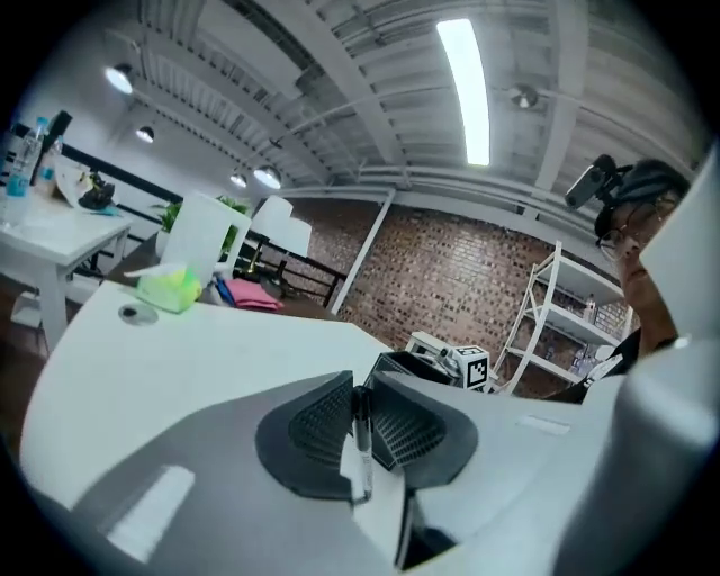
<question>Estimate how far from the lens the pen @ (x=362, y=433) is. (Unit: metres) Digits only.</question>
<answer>0.099</answer>
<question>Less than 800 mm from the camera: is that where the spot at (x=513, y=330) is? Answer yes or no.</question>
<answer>No.</answer>
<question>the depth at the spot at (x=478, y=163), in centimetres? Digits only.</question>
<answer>119.4</answer>
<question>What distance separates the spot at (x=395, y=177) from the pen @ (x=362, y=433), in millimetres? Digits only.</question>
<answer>2816</answer>
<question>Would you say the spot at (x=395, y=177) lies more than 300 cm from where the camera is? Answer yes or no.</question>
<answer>No.</answer>
